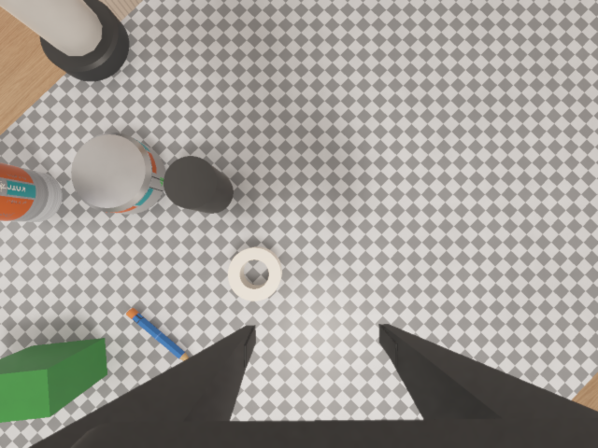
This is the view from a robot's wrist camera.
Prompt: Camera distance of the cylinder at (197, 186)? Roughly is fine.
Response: ~22 centimetres.

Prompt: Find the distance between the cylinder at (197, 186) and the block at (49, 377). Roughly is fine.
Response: ~22 centimetres.

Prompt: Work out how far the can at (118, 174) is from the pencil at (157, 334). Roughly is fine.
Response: ~18 centimetres.

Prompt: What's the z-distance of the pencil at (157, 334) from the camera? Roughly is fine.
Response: ~26 centimetres.

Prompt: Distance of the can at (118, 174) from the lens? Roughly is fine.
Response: ~24 centimetres.

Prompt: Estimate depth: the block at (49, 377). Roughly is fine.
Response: ~21 centimetres.

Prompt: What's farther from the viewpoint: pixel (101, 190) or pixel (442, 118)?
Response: Pixel (442, 118).

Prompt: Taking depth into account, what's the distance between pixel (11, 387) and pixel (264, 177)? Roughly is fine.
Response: ~30 centimetres.

